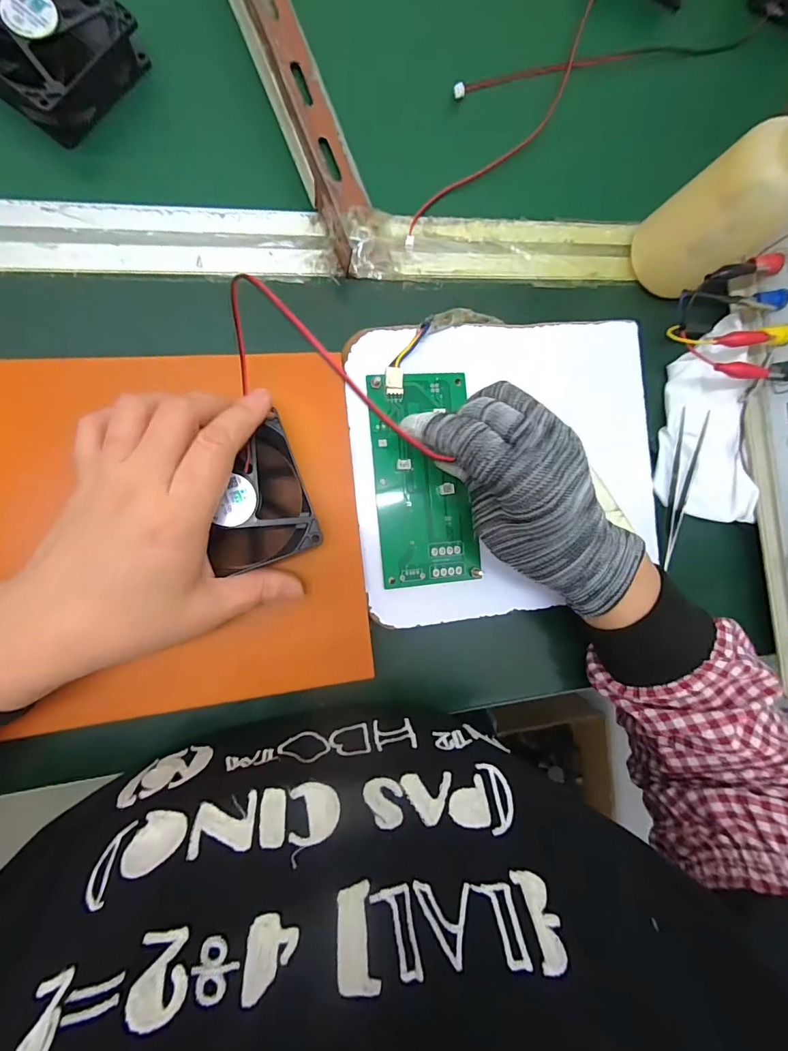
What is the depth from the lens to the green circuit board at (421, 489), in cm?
27.6
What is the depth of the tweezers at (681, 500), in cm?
31.8
